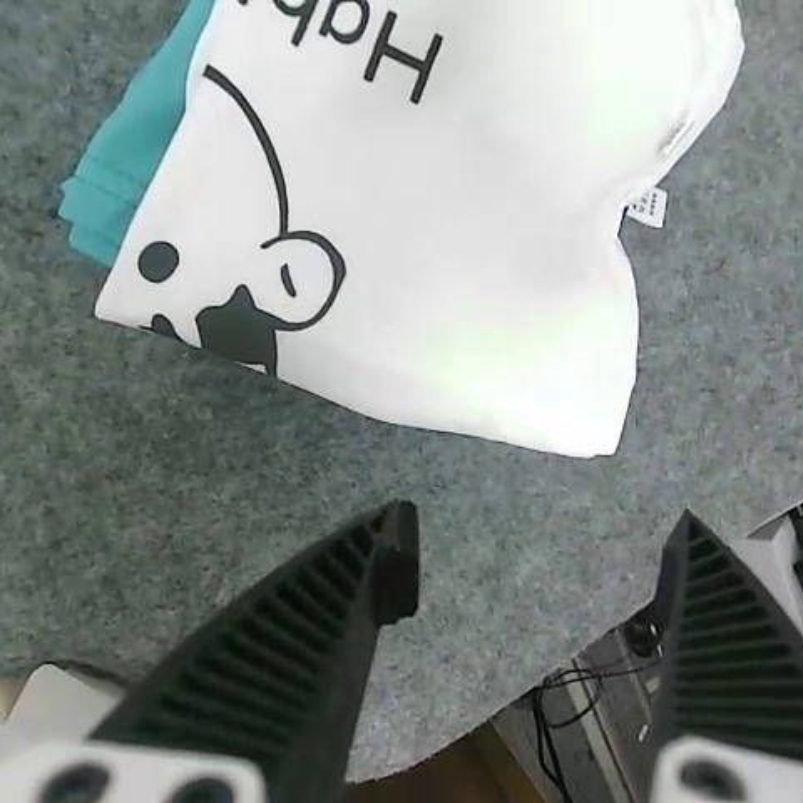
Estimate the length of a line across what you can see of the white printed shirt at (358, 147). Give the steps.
Real size ~ 12.2 cm
Edge pixels: (188, 93), (615, 229)
Size in pixels = sqrt((615 - 188)**2 + (229 - 93)**2) = 448 px
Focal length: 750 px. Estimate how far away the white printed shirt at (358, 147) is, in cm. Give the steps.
Depth = focal length * real size / size in pixels = 750 * 12.2 / 448 = 20.4 cm
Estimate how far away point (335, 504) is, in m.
0.264
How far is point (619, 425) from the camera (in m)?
0.216
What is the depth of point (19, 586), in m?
0.231
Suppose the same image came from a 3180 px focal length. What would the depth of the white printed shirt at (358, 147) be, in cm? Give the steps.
Depth = focal length * real size / size in pixels = 3180 * 12.2 / 448 = 86.6 cm
